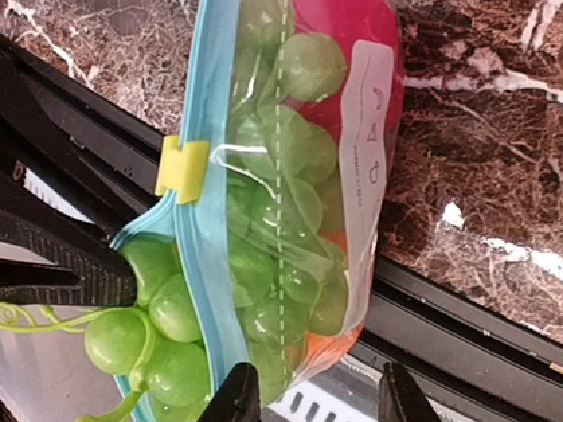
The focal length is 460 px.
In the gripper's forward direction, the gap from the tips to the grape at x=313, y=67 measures 0.053m.
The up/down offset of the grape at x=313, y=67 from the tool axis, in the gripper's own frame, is 0.056m up.
